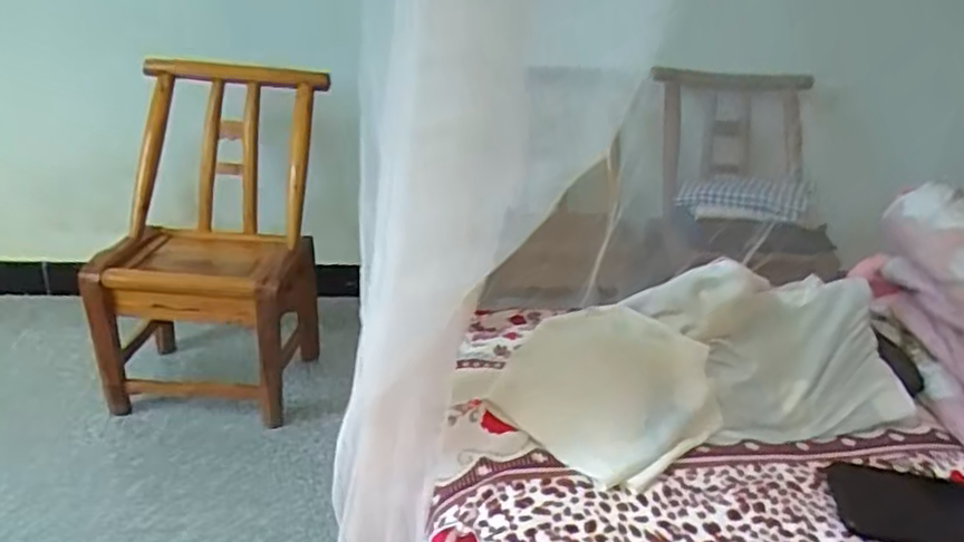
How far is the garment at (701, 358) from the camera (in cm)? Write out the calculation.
Opposite edges: (489, 404), (870, 305)
True size ≈ 37.8 cm
Size in the image = √((870 - 489)² + (404 - 305)²) = 394 px
Focal length ≈ 720 px
Depth = focal length · true size / size in the image = 720 · 37.8 / 394 = 69.1 cm
